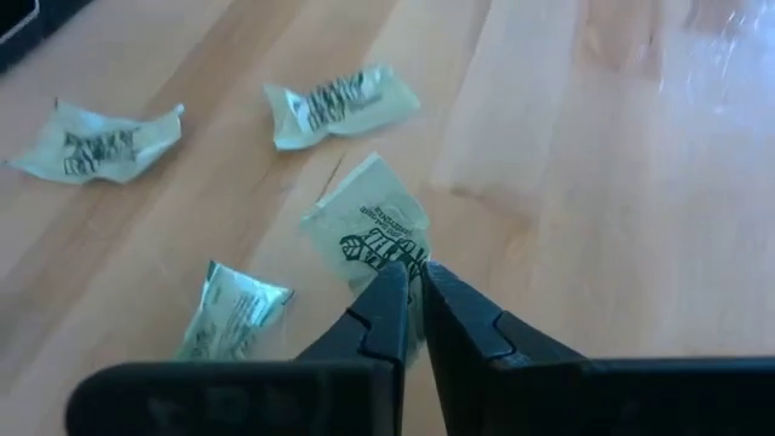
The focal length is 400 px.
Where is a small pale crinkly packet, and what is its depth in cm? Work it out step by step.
Location: (367, 101)
Endpoints: (274, 118), (413, 94)
Span in pixels = sqrt((413 - 274)^2 + (118 - 94)^2) = 141 px
Real span ≈ 5.7 cm
Distance from the camera = focal length * real span / span in pixels = 400 * 5.7 / 141 = 16.2 cm
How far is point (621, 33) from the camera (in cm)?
19.9
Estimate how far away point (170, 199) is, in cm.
14.1
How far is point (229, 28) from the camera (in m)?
0.188
